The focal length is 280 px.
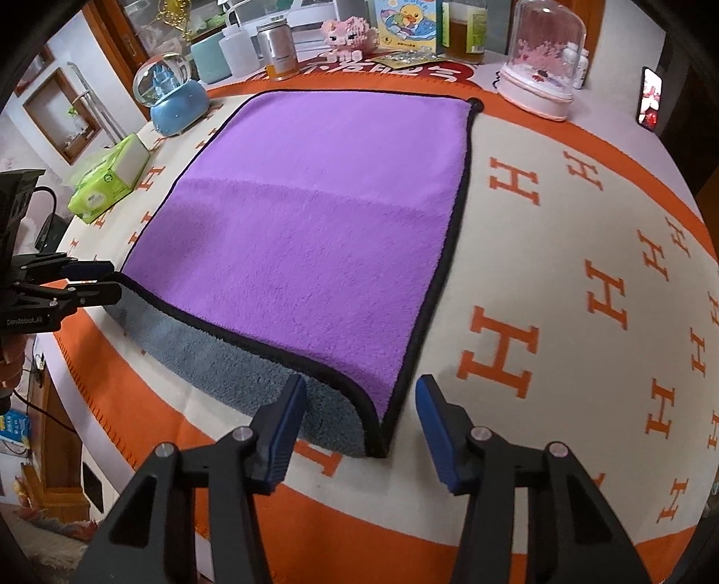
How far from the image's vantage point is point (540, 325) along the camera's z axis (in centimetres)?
14.6

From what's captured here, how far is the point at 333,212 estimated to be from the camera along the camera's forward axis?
18.7cm

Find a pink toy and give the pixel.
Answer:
(346,35)

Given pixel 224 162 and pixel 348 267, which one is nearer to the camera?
pixel 348 267

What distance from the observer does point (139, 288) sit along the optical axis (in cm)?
17.8

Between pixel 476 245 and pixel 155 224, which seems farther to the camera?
pixel 155 224

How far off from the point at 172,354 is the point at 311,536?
148mm

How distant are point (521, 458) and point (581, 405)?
4.25 inches

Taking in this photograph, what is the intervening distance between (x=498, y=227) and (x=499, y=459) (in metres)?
0.161

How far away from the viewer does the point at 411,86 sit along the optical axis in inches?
10.23

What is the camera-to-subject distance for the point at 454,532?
111 millimetres

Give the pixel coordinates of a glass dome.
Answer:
[543, 63]

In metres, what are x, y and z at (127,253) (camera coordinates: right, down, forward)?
(-0.256, -0.061, 0.217)

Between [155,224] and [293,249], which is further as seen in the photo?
[155,224]

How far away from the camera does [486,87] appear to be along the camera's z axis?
0.256 m

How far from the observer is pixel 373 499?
0.125 meters

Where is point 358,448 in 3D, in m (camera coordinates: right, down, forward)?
(-0.001, 0.065, 0.116)

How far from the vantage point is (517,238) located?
6.64 inches

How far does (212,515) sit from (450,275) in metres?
0.166
